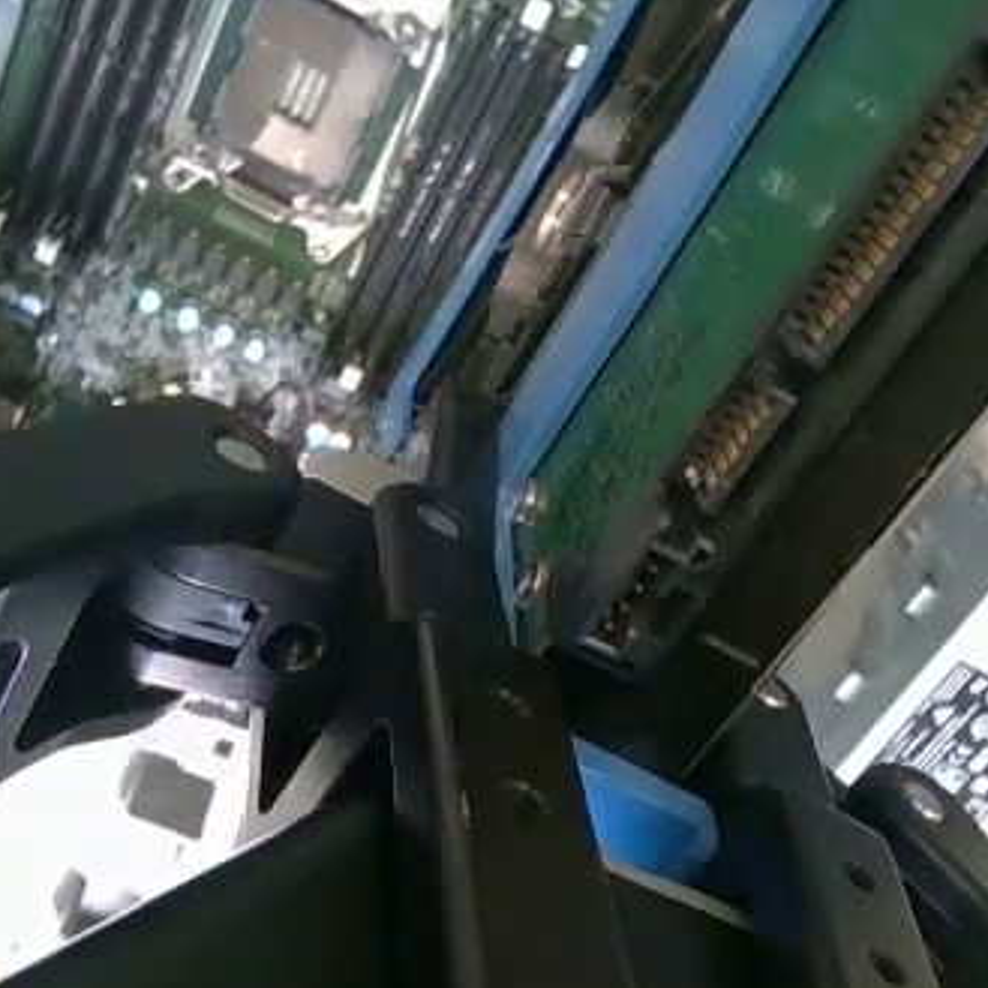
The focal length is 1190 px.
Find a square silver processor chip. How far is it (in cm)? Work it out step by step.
Location: (310, 82)
Edges: (267, 191), (337, 9)
Size in pixels = √((337 - 267)² + (191 - 9)²) = 195 px
Actual size ≈ 6.6 cm
Distance = focal length · actual size / size in pixels = 1190 · 6.6 / 195 = 40.3 cm
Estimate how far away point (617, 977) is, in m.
0.071
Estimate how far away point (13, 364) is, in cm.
45.6
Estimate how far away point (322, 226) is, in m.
0.432
